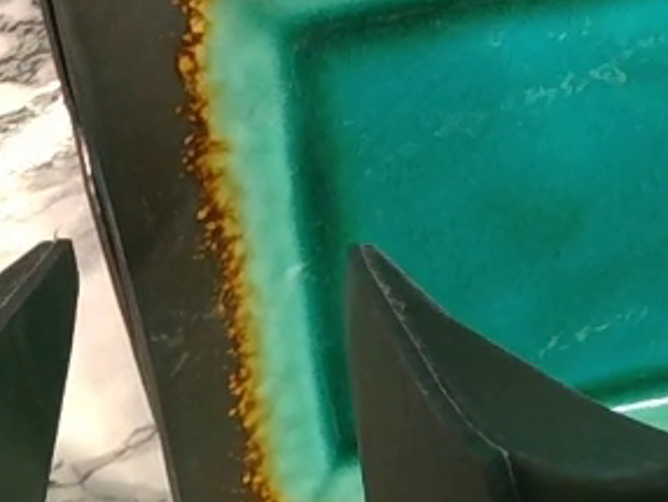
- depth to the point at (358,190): 19.9 centimetres
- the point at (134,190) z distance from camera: 17.9 centimetres
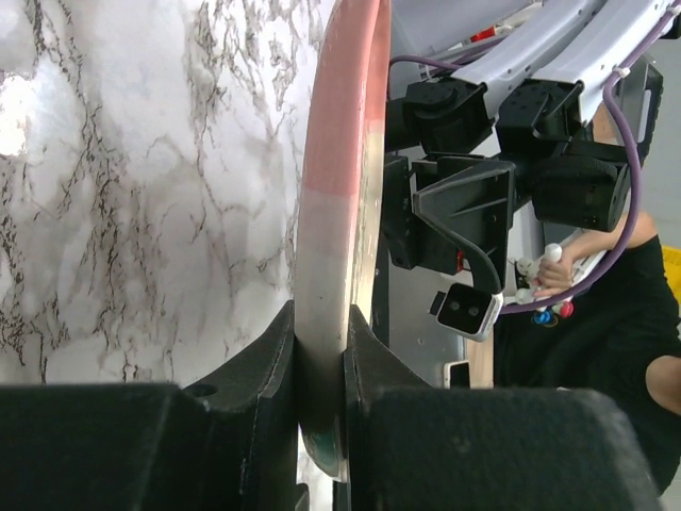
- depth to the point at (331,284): 9.9 centimetres
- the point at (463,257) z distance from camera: 34.7 centimetres
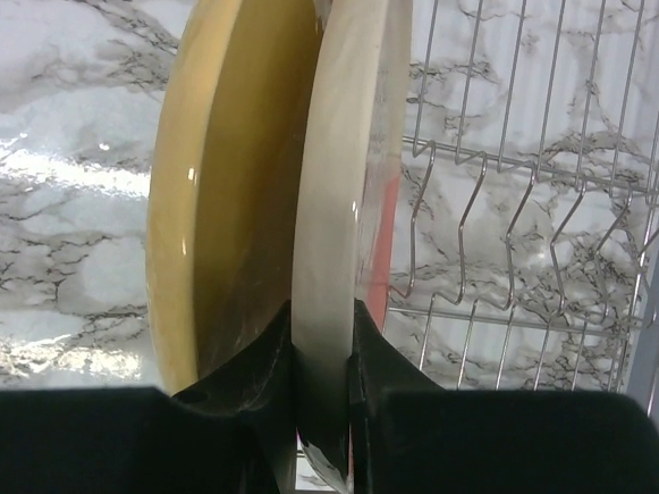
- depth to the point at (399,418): 3.3 centimetres
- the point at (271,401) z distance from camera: 7.7 centimetres
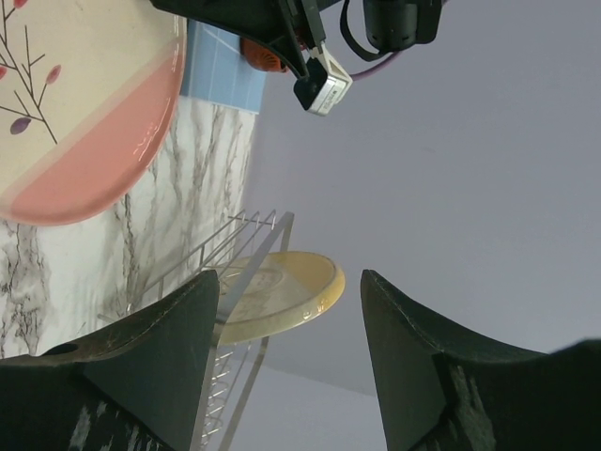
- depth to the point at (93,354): 6.9 centimetres
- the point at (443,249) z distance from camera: 70.3 centimetres
